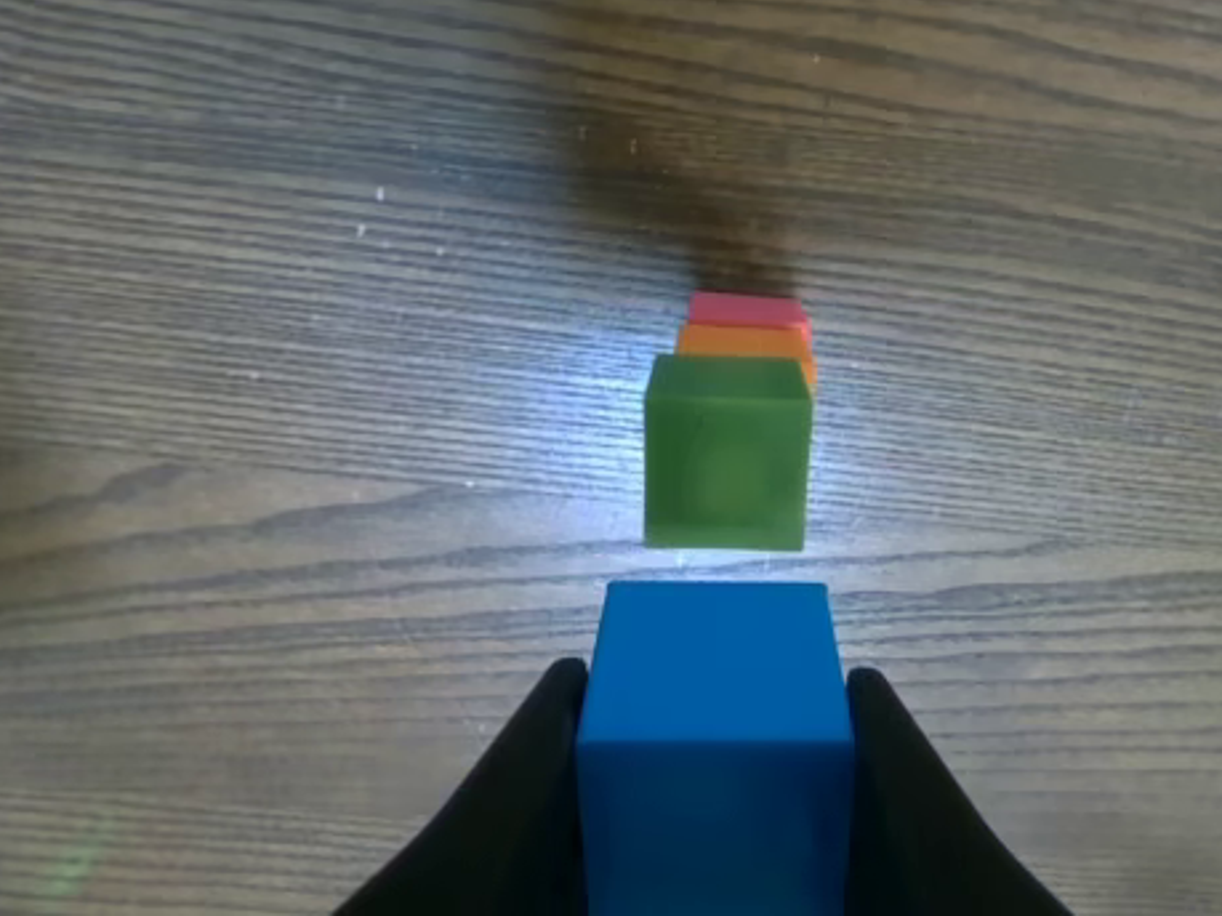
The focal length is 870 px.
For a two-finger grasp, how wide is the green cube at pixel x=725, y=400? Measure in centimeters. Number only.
2.8
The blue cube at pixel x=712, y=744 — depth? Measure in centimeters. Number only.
7.6
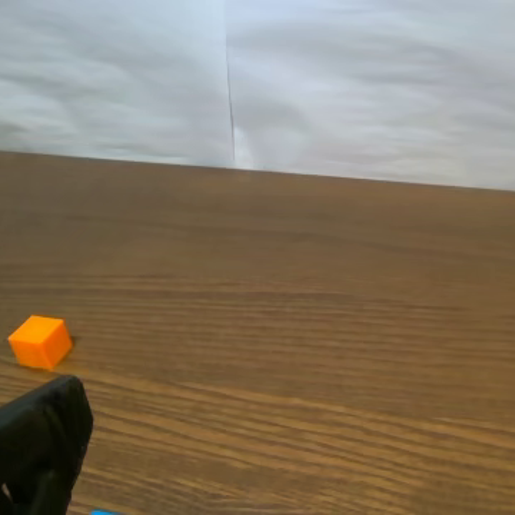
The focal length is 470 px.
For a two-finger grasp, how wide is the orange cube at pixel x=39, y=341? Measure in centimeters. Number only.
4.3
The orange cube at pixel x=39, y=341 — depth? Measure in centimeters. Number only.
33.0
